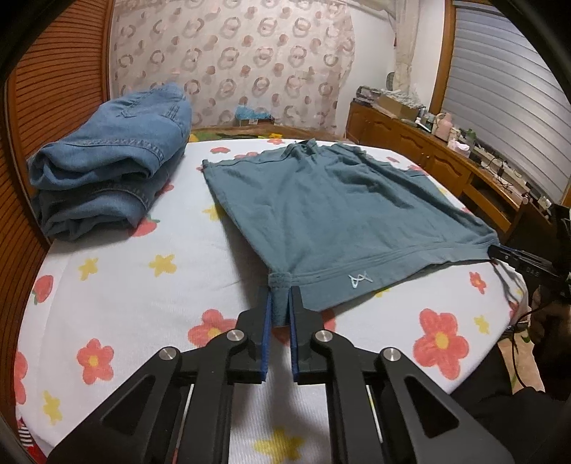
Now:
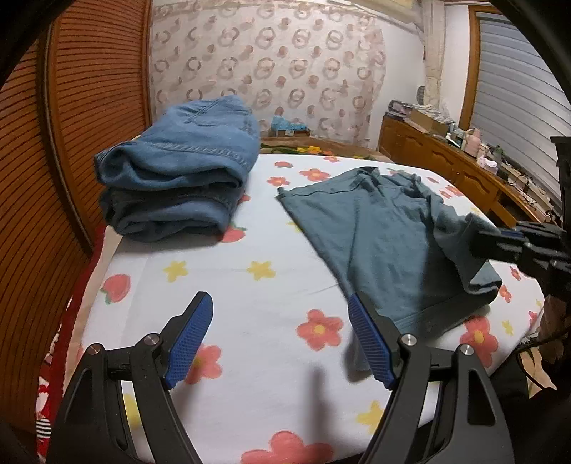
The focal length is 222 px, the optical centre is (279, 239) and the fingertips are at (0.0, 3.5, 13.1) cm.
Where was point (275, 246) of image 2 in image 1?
[183, 237]
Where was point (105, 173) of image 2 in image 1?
[32, 176]
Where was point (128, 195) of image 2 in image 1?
[51, 196]
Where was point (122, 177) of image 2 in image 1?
[43, 179]
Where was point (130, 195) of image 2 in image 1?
[53, 196]
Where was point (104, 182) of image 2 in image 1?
[32, 185]
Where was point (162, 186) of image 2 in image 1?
[74, 183]
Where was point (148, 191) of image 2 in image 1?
[65, 190]
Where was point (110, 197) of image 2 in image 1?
[38, 200]
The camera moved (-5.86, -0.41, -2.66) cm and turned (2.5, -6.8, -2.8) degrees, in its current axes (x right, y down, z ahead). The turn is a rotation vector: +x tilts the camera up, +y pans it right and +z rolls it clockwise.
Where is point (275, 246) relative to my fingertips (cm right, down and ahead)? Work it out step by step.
Match in image 1: (183, 237)
Lens distortion: too large to triangulate
Estimated depth ≈ 22.0 cm
Right of the camera = (x − centre x) × depth ÷ focal length = (275 − 279) × 22.0 ÷ 222 = -0.4 cm
Down from the camera = (y − centre y) × depth ÷ focal length = (246 − 239) × 22.0 ÷ 222 = 0.7 cm
From the fingertips = (right, down, depth) − fingertips = (-0.4, 0.7, 22.0) − (0.0, 3.5, 13.1) = (-0.4, -2.8, 8.9) cm
Between the fingers? no
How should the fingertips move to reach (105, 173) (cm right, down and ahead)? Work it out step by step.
Match in image 1: (32, 176)
Lens distortion: too large to triangulate
Estimated depth ≈ 16.0 cm
Right of the camera ≈ -17.0 cm
Down from the camera ≈ -6.5 cm
From the fingertips = (right, down, depth) − fingertips = (-17.0, -6.5, 16.0) − (0.0, 3.5, 13.1) = (-17.0, -10.0, 2.9) cm
Between the fingers? no
